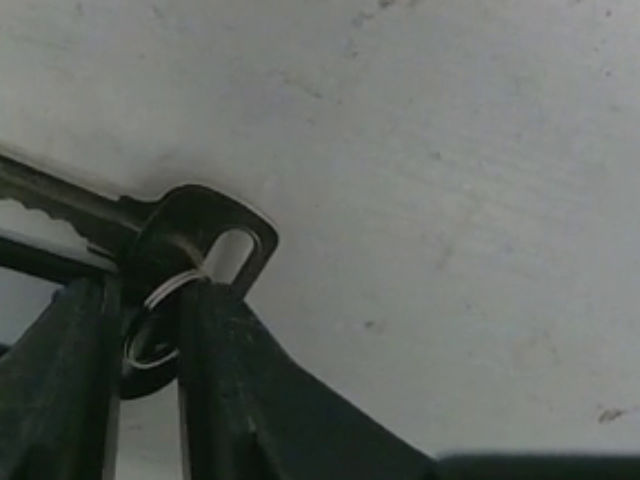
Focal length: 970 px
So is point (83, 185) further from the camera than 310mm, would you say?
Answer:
no
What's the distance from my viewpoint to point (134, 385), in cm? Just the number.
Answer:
15.7
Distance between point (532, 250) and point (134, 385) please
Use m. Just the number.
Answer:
0.069
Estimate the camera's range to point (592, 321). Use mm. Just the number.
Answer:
174
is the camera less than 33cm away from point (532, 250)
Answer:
yes
